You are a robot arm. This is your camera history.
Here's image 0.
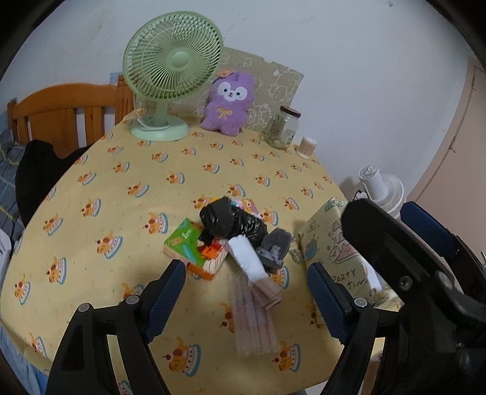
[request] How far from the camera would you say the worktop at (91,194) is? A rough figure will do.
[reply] Roughly 23cm.
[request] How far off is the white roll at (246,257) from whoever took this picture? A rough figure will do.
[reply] Roughly 20cm.
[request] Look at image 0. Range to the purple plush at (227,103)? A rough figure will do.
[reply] Roughly 49cm.
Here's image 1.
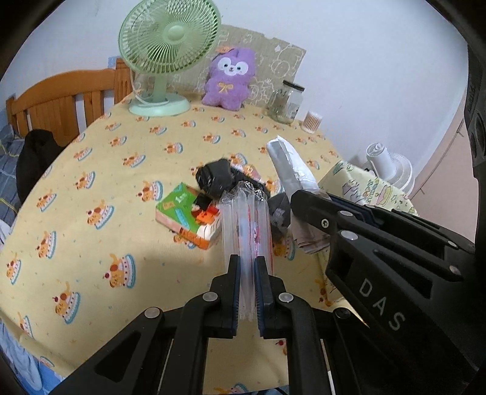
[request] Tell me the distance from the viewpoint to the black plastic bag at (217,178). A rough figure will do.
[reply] Roughly 19cm.
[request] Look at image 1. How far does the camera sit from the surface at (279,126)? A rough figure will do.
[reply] Roughly 52cm.
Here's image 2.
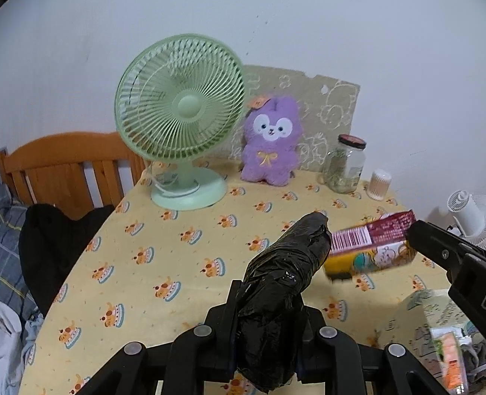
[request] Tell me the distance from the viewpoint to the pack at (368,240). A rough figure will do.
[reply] Roughly 13cm.
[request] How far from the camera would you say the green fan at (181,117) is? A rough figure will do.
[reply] Roughly 32cm.
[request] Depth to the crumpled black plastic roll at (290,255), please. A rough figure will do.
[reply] Roughly 10cm.
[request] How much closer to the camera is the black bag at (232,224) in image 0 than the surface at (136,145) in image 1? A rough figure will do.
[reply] 6cm.
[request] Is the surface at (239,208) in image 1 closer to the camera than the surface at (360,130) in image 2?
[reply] Yes.
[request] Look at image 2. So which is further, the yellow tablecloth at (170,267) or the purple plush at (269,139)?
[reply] The purple plush.
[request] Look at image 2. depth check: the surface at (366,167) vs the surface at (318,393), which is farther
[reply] The surface at (366,167).
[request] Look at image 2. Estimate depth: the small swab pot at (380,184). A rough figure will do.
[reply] Roughly 52cm.
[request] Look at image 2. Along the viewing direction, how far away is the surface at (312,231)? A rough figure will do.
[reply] Roughly 12cm.
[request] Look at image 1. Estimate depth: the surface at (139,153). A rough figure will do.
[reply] Roughly 27cm.
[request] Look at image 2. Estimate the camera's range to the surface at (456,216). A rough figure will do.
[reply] Roughly 49cm.
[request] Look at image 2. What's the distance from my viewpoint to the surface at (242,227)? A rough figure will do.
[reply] Roughly 41cm.
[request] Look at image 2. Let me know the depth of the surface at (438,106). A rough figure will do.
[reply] Roughly 48cm.
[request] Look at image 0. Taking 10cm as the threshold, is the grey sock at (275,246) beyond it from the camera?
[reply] Yes.
